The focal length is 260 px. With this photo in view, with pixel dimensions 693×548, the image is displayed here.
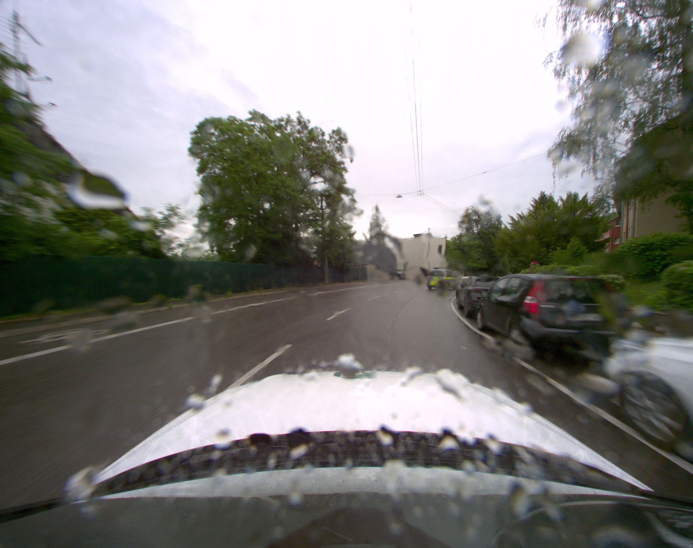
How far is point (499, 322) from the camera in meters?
5.71

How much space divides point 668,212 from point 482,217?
145 feet

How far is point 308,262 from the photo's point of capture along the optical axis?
91.4 feet

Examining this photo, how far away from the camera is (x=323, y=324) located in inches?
297

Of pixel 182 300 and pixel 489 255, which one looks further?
pixel 489 255

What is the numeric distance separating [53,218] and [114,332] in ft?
25.1

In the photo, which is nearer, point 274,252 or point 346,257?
point 274,252

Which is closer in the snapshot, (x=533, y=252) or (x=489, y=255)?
(x=533, y=252)

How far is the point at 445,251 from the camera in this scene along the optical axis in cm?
5305

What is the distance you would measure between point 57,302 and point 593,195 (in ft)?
72.8

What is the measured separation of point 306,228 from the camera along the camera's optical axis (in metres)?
21.0

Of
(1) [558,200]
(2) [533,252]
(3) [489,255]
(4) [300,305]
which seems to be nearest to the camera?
(4) [300,305]

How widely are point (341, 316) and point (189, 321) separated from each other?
4.58 meters

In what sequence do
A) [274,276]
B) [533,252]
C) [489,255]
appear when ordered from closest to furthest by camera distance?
[274,276] < [533,252] < [489,255]

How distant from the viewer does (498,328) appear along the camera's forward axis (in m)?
5.92

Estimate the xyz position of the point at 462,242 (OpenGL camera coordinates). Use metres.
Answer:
(22.91, 6.00, -53.20)

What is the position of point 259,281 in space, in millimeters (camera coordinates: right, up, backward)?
(-6262, -604, -17684)

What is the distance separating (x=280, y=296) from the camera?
1489 centimetres

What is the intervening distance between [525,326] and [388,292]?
14.9 meters

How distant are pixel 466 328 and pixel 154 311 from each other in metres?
10.3

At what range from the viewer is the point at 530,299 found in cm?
476

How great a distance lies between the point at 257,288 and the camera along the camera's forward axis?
17.6 meters

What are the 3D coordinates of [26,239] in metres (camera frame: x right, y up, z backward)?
(-9.08, 0.91, -7.24)
